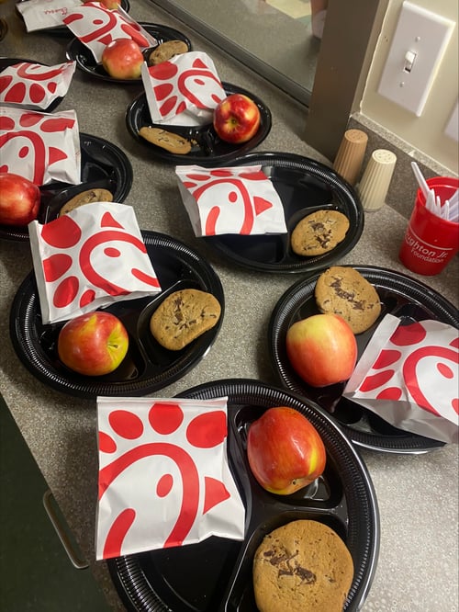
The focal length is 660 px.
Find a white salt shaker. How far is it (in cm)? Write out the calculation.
Pixel: (376, 179)
Opposite edges: (366, 209), (386, 149)
Size in pixels = √((386 − 366)² + (209 − 149)²) = 63 px
Physical size ≈ 8.8 cm
Depth = focal length × physical size ÷ size in pixels = 660 × 8.8 ÷ 63 = 92.2 cm
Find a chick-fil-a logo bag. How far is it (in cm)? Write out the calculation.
Pixel: (163, 474)
Opposite edges: (162, 548), (163, 399)
Size in pixels = √((163 − 162)² + (548 − 399)²) = 149 px
Physical size ≈ 14.8 cm
Depth = focal length × physical size ÷ size in pixels = 660 × 14.8 ÷ 149 = 65.6 cm
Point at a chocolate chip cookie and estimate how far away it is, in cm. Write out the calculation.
Pixel: (184, 318)
Opposite edges: (153, 336), (216, 298)
Size in pixels = √((216 − 153)² + (336 − 298)²) = 74 px
Physical size ≈ 8.9 cm
Depth = focal length × physical size ÷ size in pixels = 660 × 8.9 ÷ 74 = 79.4 cm
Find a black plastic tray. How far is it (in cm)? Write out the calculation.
Pixel: (137, 322)
Opposite edges: (25, 366), (221, 290)
Size in pixels = √((221 − 25)² + (366 − 290)²) = 210 px
Physical size ≈ 25.2 cm
Depth = focal length × physical size ÷ size in pixels = 660 × 25.2 ÷ 210 = 79.2 cm
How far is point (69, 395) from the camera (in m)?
0.751
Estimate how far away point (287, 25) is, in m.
1.122
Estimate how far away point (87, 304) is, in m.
0.781
